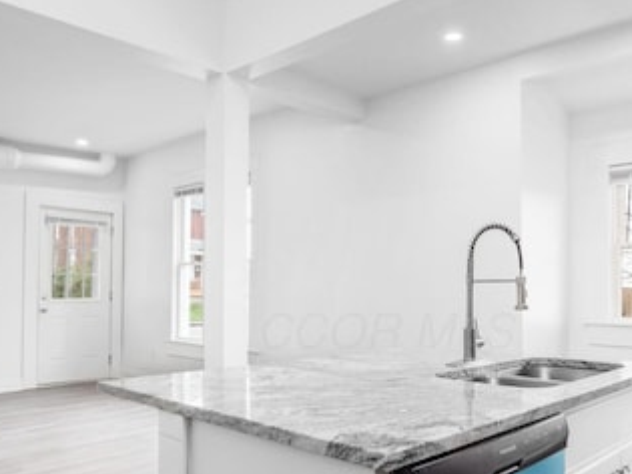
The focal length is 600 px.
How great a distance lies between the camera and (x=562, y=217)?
13.7ft

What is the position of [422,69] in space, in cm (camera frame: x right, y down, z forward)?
(76, -113, 433)

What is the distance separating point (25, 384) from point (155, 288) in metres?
1.78

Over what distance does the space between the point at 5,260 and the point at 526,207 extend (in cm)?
579

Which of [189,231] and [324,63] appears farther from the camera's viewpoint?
[189,231]

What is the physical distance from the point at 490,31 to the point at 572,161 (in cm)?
122

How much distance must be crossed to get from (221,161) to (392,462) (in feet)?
10.6

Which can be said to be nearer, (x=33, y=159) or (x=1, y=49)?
(x=1, y=49)

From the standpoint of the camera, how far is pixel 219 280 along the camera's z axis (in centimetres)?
398

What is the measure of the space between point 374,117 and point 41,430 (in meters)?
3.70

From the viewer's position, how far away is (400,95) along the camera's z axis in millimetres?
4727

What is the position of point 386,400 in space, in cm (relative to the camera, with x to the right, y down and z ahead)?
(18, 41, 145)

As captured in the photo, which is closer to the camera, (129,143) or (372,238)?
(372,238)

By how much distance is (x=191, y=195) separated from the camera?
7144 millimetres

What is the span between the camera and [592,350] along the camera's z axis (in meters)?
4.01

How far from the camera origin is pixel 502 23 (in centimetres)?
357

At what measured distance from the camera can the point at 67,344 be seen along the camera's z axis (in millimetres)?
7497

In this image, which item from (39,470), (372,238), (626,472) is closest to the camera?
(626,472)

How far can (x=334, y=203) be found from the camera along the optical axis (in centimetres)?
516

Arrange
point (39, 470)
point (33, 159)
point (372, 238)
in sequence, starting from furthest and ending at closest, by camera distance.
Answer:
point (33, 159)
point (372, 238)
point (39, 470)

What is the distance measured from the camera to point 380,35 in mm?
3882

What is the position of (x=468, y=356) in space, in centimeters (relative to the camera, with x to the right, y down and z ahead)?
(59, 46, 222)

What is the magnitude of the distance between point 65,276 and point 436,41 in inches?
218
